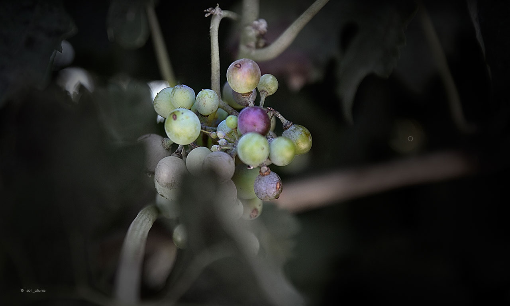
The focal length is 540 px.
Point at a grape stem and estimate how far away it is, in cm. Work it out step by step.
Position in the image: (216, 44)
Edges: (218, 4), (222, 107)
Size in the image = √((222 − 218)² + (107 − 4)²) = 103 px
Real size ≈ 3.5 cm
Depth = focal length × real size ÷ size in the image = 540 × 3.5 ÷ 103 = 18.3 cm
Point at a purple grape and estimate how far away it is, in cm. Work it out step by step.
Position in the image: (253, 121)
Edges: (238, 119), (270, 122)
Size in the image = √((270 − 238)² + (122 − 119)²) = 32 px
Real size ≈ 1.0 cm
Depth = focal length × real size ÷ size in the image = 540 × 1.0 ÷ 32 = 16.9 cm
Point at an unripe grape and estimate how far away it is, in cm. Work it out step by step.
Position in the image: (153, 151)
Edges: (152, 134), (153, 172)
Size in the image = √((153 − 152)² + (172 − 134)²) = 38 px
Real size ≈ 1.4 cm
Depth = focal length × real size ÷ size in the image = 540 × 1.4 ÷ 38 = 19.9 cm
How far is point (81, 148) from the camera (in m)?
0.222
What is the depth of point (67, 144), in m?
0.220
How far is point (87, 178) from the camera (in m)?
0.222
